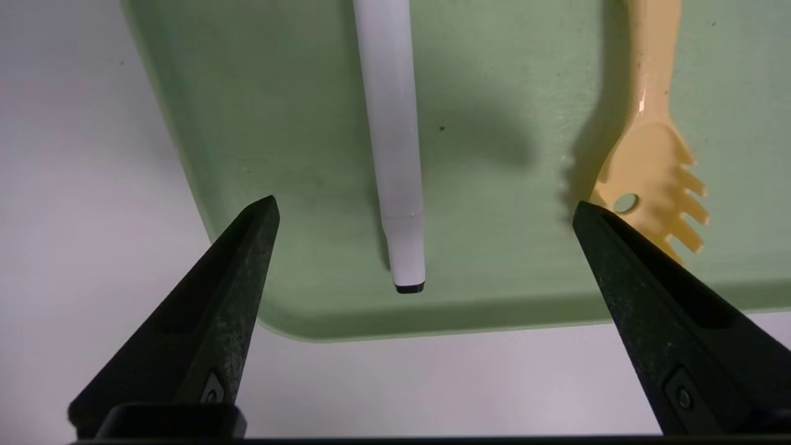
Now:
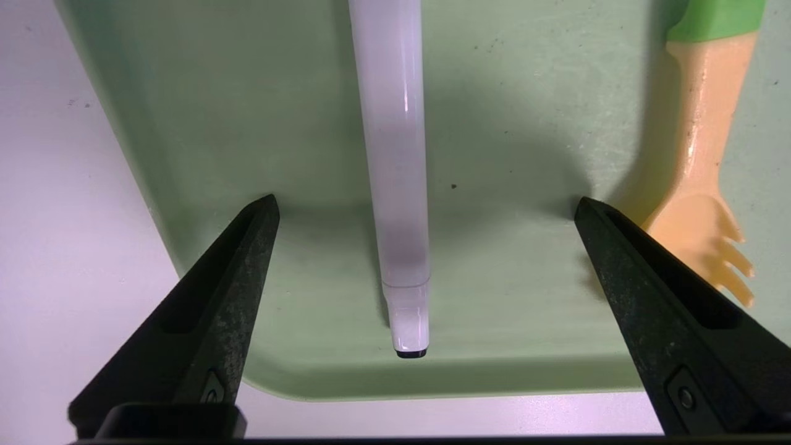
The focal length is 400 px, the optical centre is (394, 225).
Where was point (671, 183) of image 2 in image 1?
[628, 115]
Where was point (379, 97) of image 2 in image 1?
[373, 39]
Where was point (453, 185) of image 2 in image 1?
[442, 127]
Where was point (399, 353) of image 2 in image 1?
[398, 288]
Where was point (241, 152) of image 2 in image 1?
[256, 100]
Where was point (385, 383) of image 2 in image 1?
[387, 323]
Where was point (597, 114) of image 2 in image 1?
[562, 56]
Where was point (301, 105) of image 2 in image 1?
[307, 55]
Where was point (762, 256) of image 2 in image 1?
[720, 189]
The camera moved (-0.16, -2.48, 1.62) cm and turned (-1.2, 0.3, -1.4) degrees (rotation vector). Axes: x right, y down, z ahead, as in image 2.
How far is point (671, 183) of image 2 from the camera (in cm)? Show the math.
In image 1: (628, 115)
Lens distortion: small
Without the rotation = (628, 115) rotated by (1.2, -0.3, 1.4) degrees = (629, 112)
Parallax in y = 112 - 183 = -71 px
Pixels from centre = 112 - 225 = -113 px
Depth = (focal length * move down - pixels from centre * move ahead) / parallax = (400 * (-2.48) - (-113) * 1.62) / (-71) = (-992 - (-183.06)) / (-71) = -808.94 / (-71) = 11.4 cm
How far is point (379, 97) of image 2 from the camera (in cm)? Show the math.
In image 1: (373, 39)
Lens distortion: small
Without the rotation = (373, 39) rotated by (1.2, -0.3, 1.4) degrees = (375, 28)
Parallax in y = 28 - 97 = -69 px
Pixels from centre = 28 - 225 = -197 px
Depth = (focal length * move down - pixels from centre * move ahead) / parallax = (400 * (-2.48) - (-197) * 1.62) / (-69) = (-992 - (-319.14)) / (-69) = -672.86 / (-69) = 9.8 cm
